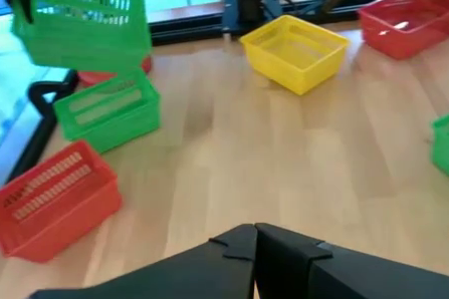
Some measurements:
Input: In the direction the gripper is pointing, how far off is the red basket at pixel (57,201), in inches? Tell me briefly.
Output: The axial distance from the jaws to the red basket at pixel (57,201) is 13.2 in.
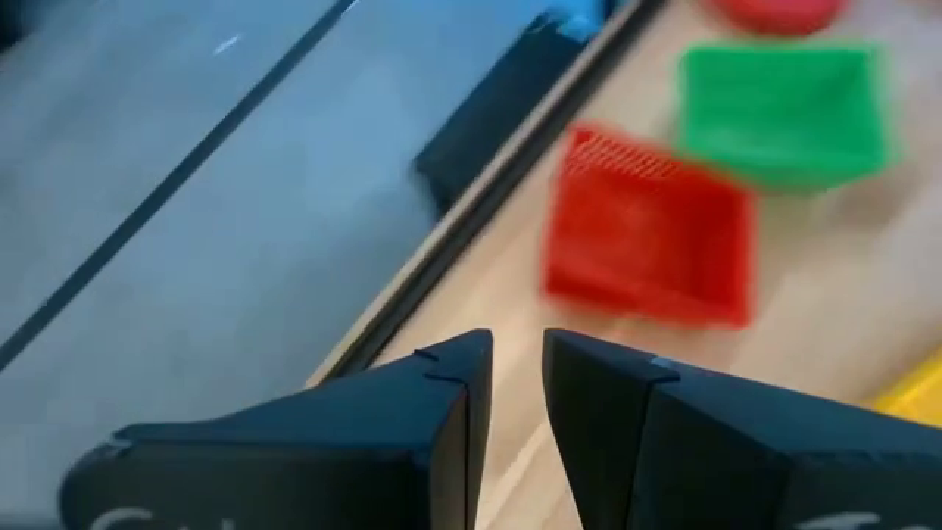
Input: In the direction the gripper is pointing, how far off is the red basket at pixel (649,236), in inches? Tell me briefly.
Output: The axial distance from the jaws to the red basket at pixel (649,236) is 12.5 in.
